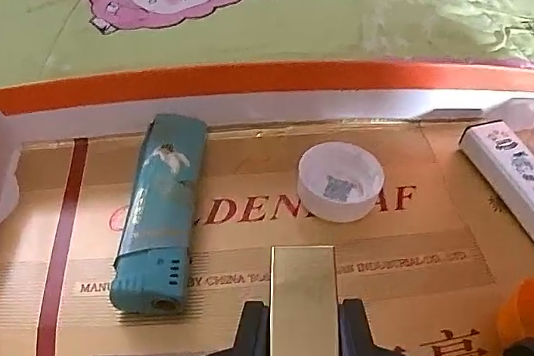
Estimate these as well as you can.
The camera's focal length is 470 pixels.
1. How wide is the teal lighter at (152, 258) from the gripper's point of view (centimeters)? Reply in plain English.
Close to 2.2 cm.
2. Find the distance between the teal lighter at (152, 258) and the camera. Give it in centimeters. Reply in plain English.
The camera is 13.2 cm from the teal lighter at (152, 258).
